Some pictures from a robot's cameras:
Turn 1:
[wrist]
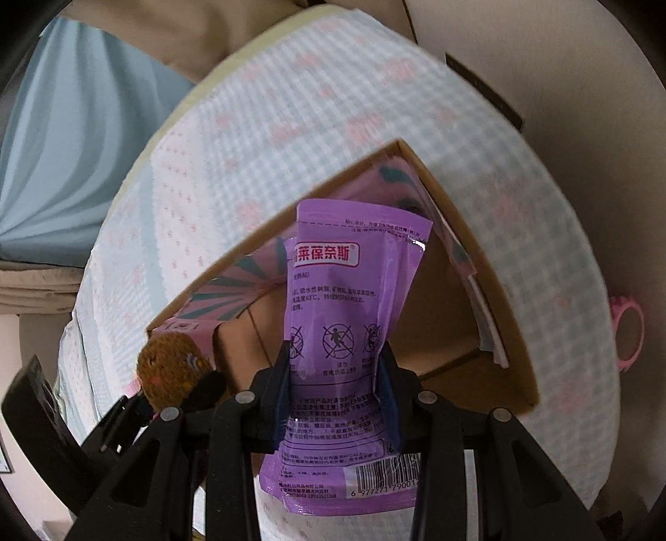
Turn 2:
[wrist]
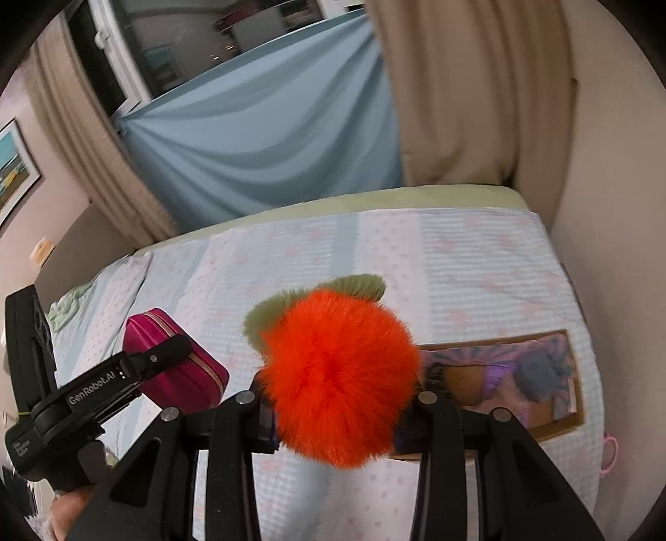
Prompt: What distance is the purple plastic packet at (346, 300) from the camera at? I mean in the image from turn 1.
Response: 102 mm

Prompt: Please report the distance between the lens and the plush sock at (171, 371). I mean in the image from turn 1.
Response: 140 mm

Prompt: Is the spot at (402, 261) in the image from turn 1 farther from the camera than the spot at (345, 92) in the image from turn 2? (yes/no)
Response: no

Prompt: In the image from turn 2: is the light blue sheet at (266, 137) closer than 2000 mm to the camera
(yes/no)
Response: yes

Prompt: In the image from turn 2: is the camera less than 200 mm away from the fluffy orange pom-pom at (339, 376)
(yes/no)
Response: yes

